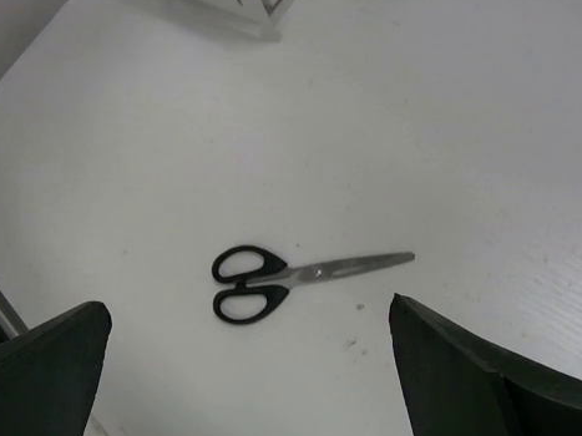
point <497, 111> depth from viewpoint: 0.381 metres
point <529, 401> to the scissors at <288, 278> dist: 0.309 metres
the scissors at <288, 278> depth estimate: 0.379 metres
